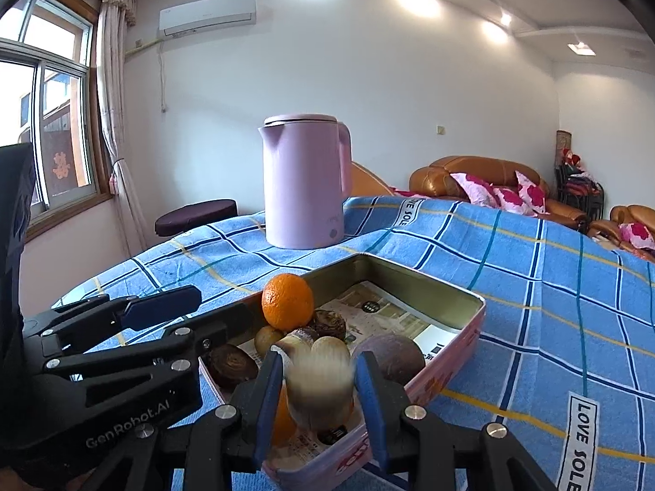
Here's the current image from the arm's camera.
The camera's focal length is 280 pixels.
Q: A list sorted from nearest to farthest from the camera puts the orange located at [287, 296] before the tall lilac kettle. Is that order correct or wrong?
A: correct
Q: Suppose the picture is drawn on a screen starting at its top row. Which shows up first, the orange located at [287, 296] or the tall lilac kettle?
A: the tall lilac kettle
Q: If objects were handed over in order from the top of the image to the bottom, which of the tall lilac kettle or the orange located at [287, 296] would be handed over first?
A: the tall lilac kettle
